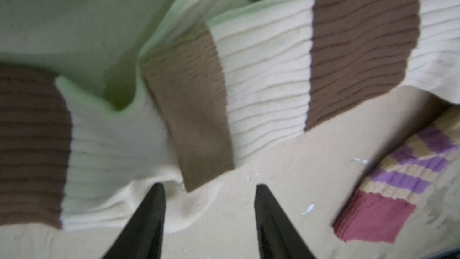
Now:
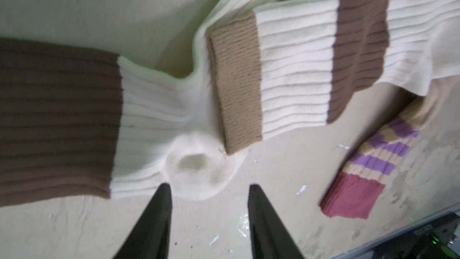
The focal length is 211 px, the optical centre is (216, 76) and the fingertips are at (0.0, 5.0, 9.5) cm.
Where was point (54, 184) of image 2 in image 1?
[0, 211]
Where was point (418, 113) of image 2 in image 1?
out of view
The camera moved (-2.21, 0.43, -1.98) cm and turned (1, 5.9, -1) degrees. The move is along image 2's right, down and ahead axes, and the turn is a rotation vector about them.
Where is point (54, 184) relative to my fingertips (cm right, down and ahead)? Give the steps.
Match in image 1: (0, 211)
Lens distortion: small
With the camera's turn undone = (0, 211) rotated by (-1, -5.9, 1) degrees = (-56, 229)
Shift in x = -56 - 54 = -110 px
Pixels from centre = -56 - 216 = -272 px
Depth = (focal length * move right - pixels from centre * move ahead) / shift = (211 * (-2.21) - (-272) * (-1.98)) / (-110) = (-466.31 - 538.56) / (-110) = -1004.87 / (-110) = 9.1 cm
Right of the camera ≈ -7.0 cm
Down from the camera ≈ 4.4 cm
Offset = (right, down, depth) - fingertips = (-7.0, 4.4, 9.1) - (0.0, 5.0, 9.5) = (-7.0, -0.6, -0.4) cm
Between the fingers? no
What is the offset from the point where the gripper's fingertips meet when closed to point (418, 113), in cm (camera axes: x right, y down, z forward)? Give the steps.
Match in image 1: out of view, so can't triangulate
Depth by eye ≈ 16.0 cm
Right of the camera = (x - centre x) * depth / focal length = (418 - 216) * 16.0 / 211 = 15.3 cm
Down from the camera = (y - centre y) * depth / focal length = (113 - 76) * 16.0 / 211 = 2.8 cm
Offset = (right, down, depth) - fingertips = (15.3, 2.8, 16.0) - (0.0, 5.0, 9.5) = (15.3, -2.2, 6.5) cm
Between the fingers? no
